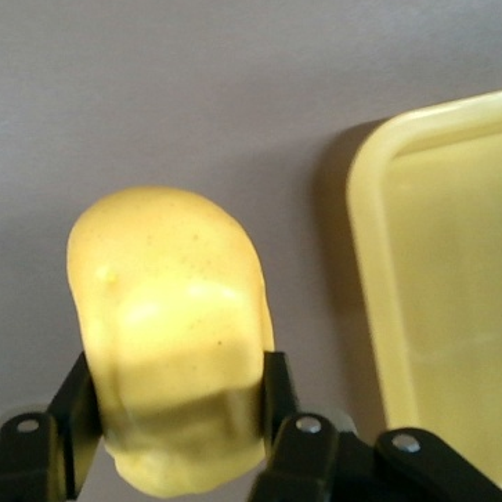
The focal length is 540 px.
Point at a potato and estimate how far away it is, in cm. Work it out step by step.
Location: (168, 333)
Edge pixels: (145, 188), (212, 489)
Span in the image = sqrt((212 - 145)^2 + (489 - 188)^2) = 308 px
Physical span ≈ 8.3 cm
Depth = focal length * physical span / span in the image = 540 * 8.3 / 308 = 14.6 cm
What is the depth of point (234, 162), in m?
0.27
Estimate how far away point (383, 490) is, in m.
0.10
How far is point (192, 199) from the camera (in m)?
0.15
